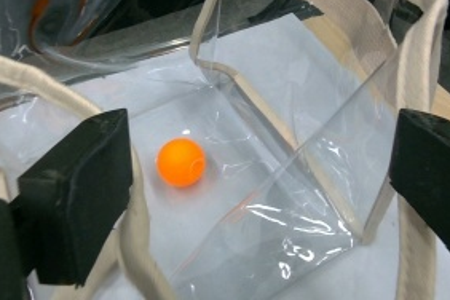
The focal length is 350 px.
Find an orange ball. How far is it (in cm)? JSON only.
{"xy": [179, 161], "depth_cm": 27.7}
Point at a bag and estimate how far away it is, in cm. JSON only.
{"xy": [273, 32], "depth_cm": 42.4}
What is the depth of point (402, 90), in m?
0.12
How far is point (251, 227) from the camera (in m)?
0.28
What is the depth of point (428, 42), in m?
0.12
